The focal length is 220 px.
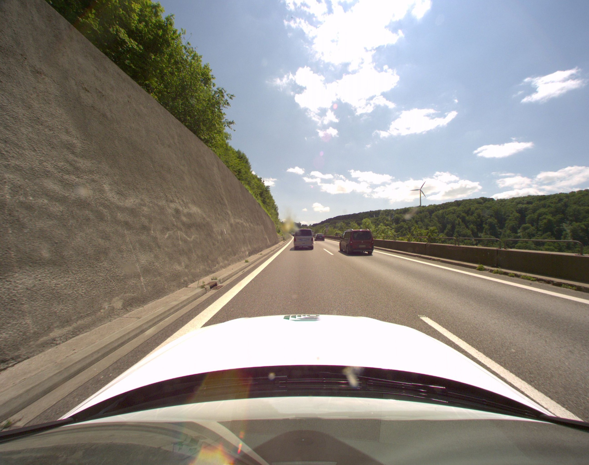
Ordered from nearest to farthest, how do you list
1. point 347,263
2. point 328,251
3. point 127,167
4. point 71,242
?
1. point 71,242
2. point 127,167
3. point 347,263
4. point 328,251

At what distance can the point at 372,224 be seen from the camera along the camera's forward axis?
49681 millimetres

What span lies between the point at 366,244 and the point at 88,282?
13.9 m

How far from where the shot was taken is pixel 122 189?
468 centimetres

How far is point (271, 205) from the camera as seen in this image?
2928 inches

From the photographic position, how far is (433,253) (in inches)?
511

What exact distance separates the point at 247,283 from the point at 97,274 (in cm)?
366

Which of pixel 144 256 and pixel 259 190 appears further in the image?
pixel 259 190

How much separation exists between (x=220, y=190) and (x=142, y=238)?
6824 mm

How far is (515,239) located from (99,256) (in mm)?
12304

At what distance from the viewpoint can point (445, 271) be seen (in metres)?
8.52

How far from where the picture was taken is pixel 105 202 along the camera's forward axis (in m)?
4.14

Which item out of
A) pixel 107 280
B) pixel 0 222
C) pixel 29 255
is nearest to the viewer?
pixel 0 222

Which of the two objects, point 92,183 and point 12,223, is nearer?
point 12,223

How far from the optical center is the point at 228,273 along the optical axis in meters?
7.85

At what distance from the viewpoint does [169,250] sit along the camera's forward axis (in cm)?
565

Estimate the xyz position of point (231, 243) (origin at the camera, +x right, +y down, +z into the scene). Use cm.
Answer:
(-324, 60, 1068)

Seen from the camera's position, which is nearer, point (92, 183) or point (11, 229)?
point (11, 229)

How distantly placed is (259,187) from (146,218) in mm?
49695

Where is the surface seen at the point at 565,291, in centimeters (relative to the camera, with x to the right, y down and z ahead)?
(675, 149, 556)

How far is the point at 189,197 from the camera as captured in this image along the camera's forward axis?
7.66 meters

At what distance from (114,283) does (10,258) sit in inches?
53.5

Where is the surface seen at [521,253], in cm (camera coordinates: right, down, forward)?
(787, 77, 779)
